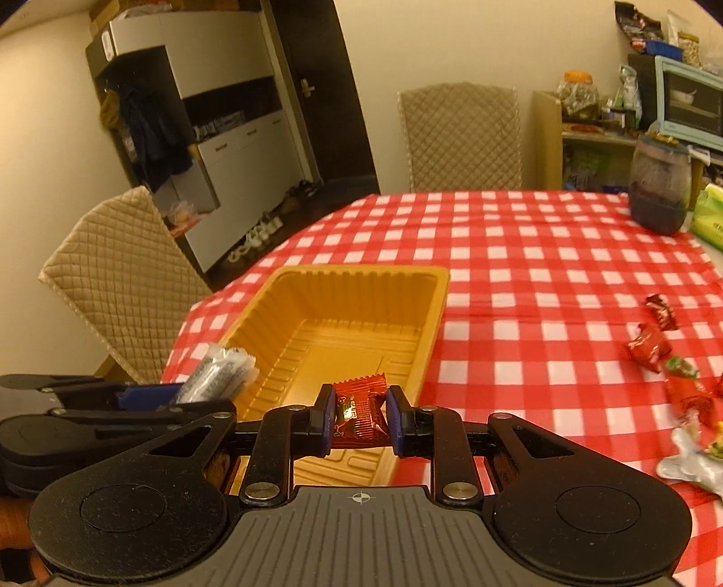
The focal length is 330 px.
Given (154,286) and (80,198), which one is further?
(80,198)

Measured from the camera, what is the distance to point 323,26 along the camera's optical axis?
2224mm

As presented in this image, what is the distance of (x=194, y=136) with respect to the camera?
1.873 m

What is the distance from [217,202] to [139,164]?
64.2cm

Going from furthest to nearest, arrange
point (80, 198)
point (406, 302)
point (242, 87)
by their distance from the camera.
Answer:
1. point (242, 87)
2. point (80, 198)
3. point (406, 302)

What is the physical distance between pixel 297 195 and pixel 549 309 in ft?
9.469

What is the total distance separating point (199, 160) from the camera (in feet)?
6.357

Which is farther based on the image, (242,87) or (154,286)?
(242,87)

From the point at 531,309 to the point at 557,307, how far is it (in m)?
0.034

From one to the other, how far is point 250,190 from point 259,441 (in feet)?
8.949

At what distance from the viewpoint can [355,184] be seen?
3.055m

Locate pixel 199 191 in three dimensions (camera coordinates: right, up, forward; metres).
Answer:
(-1.122, 0.839, 2.059)

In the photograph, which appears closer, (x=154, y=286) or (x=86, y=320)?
(x=86, y=320)

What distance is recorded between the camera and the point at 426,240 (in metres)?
0.518

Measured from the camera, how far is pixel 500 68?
0.983 metres

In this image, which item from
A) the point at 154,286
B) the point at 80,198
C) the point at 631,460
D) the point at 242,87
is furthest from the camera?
the point at 242,87

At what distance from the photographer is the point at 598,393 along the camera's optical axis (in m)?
0.253

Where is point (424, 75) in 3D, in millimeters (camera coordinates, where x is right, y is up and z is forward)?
(259, 958, 1111)

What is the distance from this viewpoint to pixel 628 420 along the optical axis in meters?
0.222

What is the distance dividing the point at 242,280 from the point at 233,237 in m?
2.016

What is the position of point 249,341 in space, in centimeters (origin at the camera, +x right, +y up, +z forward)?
(-12.1, -3.2, 35.5)

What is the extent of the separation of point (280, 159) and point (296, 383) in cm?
291.2

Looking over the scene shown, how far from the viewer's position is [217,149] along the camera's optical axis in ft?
6.770
